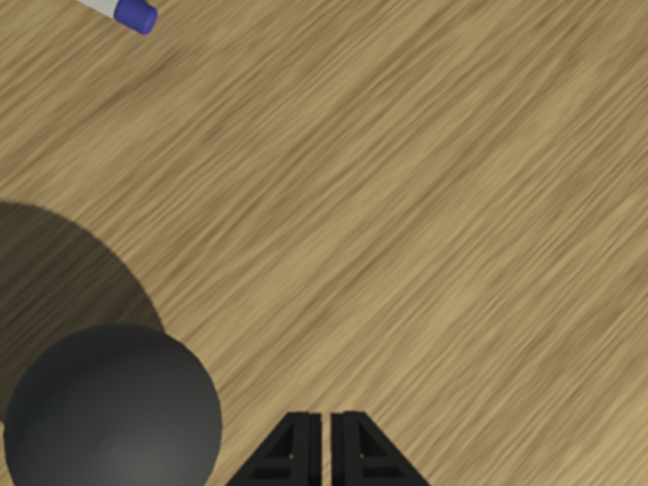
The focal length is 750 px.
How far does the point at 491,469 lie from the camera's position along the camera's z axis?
0.822 feet

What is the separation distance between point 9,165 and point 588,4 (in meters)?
0.207

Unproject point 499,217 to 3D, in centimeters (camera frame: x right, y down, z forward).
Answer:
(6.1, -0.9, 26.0)

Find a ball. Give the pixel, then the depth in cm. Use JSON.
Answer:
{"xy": [112, 432], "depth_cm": 17.6}

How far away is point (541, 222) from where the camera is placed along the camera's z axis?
0.861ft

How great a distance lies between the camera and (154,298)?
0.774ft

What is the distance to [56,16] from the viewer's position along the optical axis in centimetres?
23.9

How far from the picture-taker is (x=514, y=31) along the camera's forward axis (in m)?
0.268

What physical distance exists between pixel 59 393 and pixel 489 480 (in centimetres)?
14.4

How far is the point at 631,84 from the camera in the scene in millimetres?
274

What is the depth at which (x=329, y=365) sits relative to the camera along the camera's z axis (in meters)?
0.244

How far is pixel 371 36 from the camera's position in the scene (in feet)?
0.845

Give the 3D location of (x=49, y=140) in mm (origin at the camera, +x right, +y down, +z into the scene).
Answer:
(-85, -32, 235)
